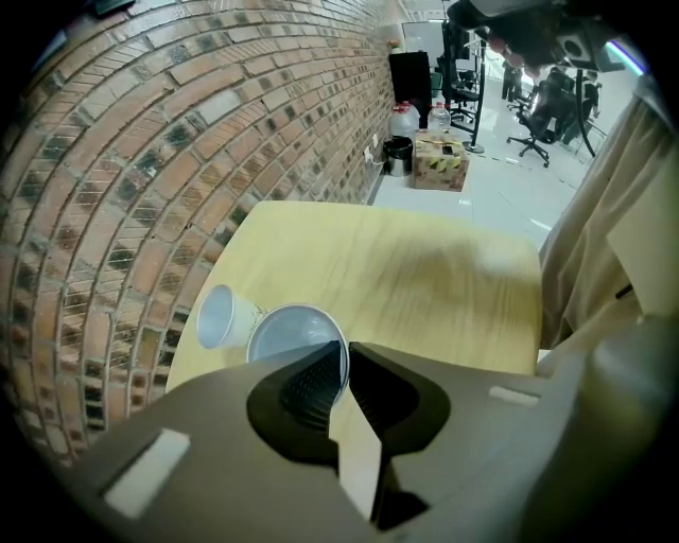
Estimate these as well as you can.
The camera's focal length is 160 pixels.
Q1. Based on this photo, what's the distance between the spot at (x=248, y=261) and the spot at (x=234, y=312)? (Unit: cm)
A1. around 18.6 centimetres

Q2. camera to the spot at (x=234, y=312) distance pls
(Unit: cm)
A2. around 14.5 centimetres

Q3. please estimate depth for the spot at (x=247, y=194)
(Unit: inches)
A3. around 14.9 inches

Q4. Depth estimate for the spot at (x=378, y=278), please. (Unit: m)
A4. around 0.207 metres

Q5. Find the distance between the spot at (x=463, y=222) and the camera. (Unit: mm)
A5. around 204 millimetres

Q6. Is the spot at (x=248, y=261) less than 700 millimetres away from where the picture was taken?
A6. yes

